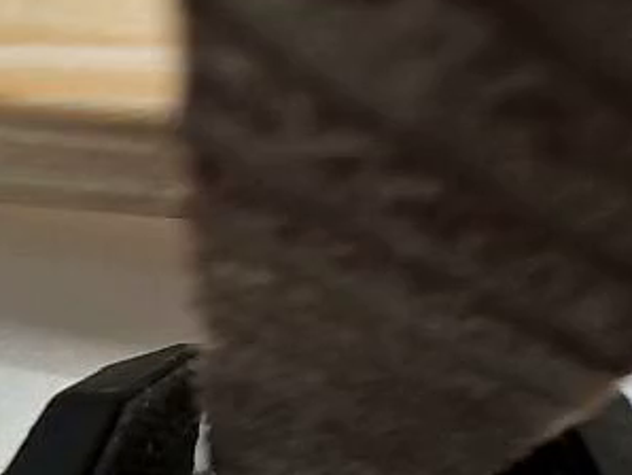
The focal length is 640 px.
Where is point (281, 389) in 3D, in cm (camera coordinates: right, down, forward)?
(-0.3, 1.5, 6.0)

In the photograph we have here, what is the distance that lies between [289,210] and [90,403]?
0.035 metres

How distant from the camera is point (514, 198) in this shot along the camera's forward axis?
45 mm

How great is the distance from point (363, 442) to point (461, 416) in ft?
0.036

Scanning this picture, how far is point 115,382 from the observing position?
7.2 cm

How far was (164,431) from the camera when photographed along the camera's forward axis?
0.073m

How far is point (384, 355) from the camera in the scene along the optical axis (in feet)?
0.183

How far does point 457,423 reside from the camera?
60 millimetres

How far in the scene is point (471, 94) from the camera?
4.0 centimetres

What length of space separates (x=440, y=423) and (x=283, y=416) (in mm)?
16

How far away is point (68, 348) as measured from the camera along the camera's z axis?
0.106m

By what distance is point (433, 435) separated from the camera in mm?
62

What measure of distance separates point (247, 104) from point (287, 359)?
24 millimetres

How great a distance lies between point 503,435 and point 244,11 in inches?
1.75

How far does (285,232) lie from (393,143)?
0.039 ft

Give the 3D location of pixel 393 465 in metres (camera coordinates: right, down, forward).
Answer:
(0.008, 0.025, 0.066)

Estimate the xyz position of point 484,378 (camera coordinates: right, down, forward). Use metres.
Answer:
(0.015, 0.013, 0.056)

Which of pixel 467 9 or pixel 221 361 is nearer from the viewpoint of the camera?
pixel 467 9

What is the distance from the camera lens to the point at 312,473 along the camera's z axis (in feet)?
0.232
